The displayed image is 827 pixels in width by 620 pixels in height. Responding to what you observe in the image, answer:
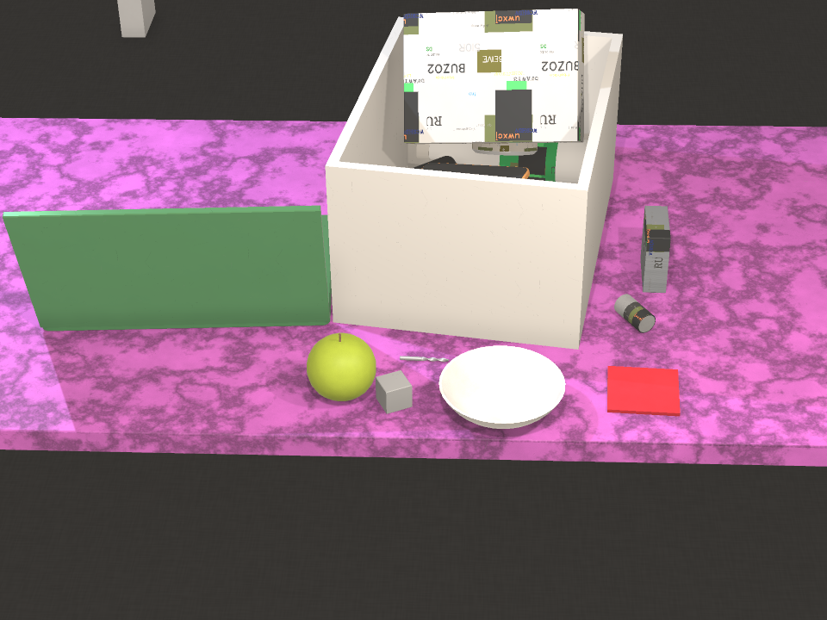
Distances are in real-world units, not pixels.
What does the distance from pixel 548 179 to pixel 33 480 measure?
127.8 cm

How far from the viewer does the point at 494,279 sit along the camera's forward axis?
1885 millimetres

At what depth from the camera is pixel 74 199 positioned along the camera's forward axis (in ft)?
7.258

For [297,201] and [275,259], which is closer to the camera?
[275,259]

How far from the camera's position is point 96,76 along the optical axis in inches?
167.94

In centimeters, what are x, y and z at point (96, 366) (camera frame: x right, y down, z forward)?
(-37.3, 6.6, 190.4)

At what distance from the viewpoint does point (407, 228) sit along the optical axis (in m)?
1.869

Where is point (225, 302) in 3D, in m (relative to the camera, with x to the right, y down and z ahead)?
(-0.224, -0.009, 1.922)

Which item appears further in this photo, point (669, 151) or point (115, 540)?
point (115, 540)

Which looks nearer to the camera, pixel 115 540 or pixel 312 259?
pixel 312 259

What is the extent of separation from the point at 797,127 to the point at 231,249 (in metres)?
0.942

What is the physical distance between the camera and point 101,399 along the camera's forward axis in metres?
1.852

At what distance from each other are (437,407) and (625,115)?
235.4cm

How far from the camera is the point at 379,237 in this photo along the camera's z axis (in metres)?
1.884

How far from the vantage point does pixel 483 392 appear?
6.064ft

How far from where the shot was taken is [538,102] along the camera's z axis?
199.3 centimetres

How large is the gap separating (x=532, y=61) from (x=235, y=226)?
44.8 cm
